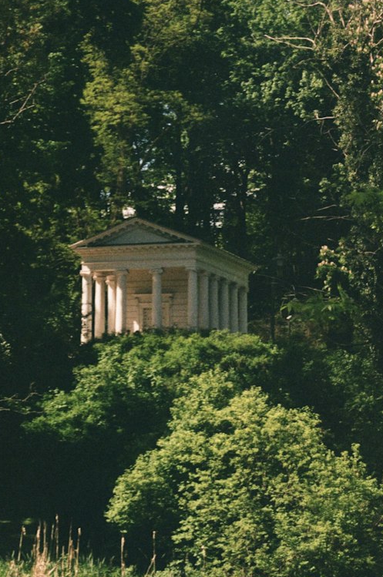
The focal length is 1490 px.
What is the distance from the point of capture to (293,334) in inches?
1847

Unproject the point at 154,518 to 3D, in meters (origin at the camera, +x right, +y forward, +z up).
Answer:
(-0.69, 27.54, -4.28)

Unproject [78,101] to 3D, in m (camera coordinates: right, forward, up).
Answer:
(-3.30, 43.79, 5.49)

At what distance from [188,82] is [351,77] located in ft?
26.7

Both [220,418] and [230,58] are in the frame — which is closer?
[220,418]

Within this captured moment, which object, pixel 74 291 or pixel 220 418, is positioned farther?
pixel 74 291

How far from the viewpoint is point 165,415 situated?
32.7 meters

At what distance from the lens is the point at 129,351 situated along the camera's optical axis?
3843cm

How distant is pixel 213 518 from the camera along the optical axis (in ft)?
84.8

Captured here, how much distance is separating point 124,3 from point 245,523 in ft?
81.6

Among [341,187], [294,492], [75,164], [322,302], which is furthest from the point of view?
[341,187]

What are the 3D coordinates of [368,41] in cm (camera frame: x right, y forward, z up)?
(586, 4948, 818)

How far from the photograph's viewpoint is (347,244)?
48.4 meters

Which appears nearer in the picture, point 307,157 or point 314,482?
point 314,482

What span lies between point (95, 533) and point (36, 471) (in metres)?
3.02

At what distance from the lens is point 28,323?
34467 millimetres

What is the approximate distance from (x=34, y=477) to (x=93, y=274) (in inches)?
639

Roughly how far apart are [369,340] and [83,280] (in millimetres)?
10050

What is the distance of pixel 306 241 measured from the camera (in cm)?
5615

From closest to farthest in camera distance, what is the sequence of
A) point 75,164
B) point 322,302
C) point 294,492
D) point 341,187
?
point 294,492 < point 322,302 < point 75,164 < point 341,187

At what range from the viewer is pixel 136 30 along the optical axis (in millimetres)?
47492

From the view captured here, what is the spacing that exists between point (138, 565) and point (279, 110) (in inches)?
1177

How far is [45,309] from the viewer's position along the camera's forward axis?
118 feet
